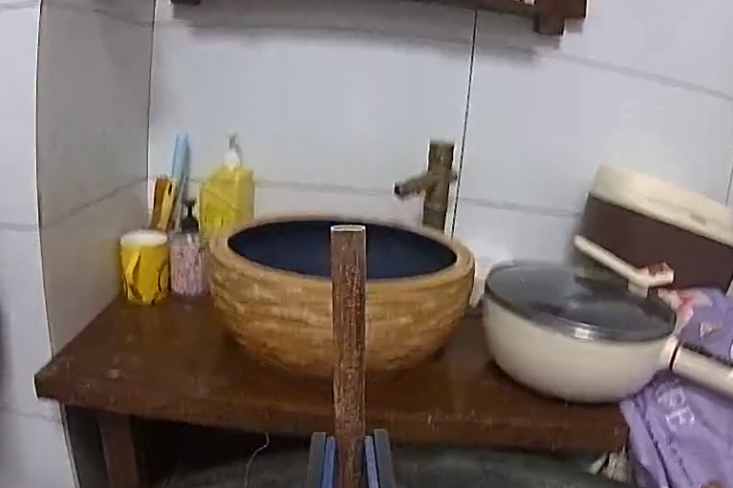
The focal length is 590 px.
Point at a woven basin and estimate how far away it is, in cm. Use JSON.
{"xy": [287, 320], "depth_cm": 70.6}
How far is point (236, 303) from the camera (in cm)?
73.9
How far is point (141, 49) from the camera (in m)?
0.943
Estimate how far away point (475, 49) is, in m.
0.981
